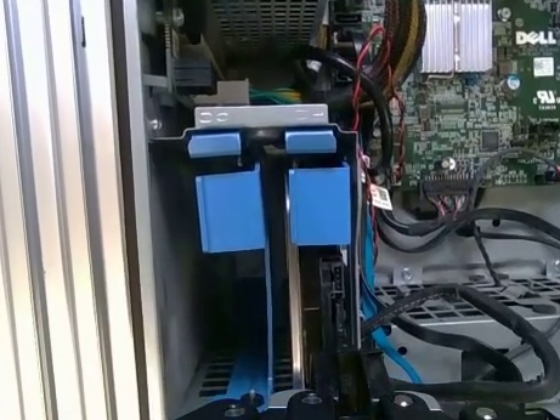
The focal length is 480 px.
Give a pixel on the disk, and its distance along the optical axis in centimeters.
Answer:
[327,302], 17.0 centimeters

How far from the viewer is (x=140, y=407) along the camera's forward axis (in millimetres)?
156

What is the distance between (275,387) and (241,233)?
0.240 ft

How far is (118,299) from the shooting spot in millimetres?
318

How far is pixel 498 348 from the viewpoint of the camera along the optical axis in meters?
0.223

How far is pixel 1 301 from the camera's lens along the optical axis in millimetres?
316

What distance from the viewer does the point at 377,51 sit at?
250 mm

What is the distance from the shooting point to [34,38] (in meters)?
0.311

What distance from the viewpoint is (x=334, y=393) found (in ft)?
0.350

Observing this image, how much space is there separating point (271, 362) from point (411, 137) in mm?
171

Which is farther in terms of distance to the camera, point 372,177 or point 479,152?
point 479,152

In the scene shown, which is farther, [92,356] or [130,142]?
[92,356]

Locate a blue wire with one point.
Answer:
(388,351)

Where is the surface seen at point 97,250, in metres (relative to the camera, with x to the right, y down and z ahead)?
(-0.118, 0.026, 0.317)

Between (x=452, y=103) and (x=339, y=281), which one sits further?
(x=452, y=103)

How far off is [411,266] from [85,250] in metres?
0.213

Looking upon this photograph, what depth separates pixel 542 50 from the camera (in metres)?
0.298

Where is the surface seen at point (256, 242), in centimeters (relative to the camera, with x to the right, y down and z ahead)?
(-0.8, 1.1, 16.3)

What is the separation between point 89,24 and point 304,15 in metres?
0.162
